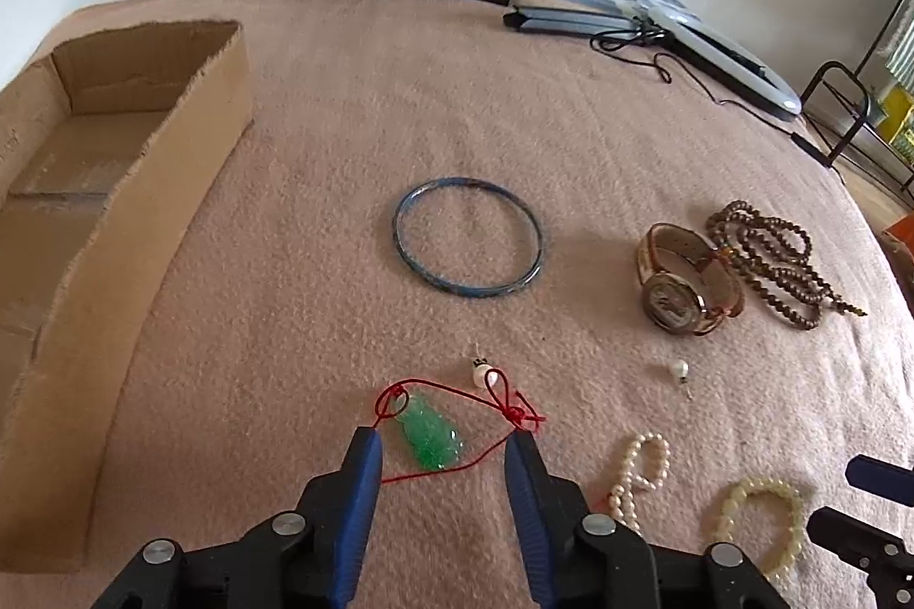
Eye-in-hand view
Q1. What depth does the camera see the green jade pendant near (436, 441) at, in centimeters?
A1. Approximately 14.8 centimeters.

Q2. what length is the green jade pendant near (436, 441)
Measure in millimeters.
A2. Best guess, 29 millimeters.

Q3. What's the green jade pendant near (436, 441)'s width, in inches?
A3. Roughly 0.6 inches.

